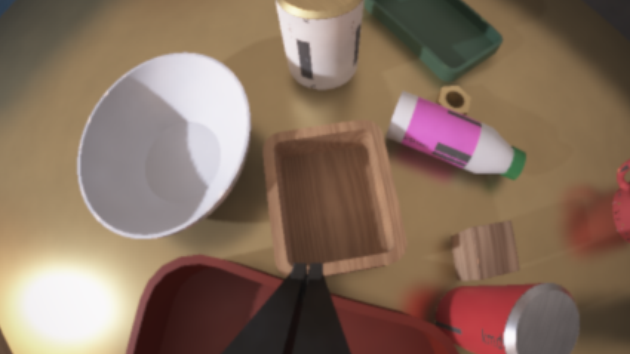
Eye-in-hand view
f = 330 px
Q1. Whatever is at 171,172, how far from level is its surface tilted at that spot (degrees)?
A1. 0°

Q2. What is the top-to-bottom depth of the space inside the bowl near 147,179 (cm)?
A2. 6.0 cm

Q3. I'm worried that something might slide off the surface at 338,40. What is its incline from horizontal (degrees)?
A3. 90°

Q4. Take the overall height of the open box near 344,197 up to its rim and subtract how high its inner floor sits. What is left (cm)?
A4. 3.7 cm

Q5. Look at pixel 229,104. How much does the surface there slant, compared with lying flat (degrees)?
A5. 54°

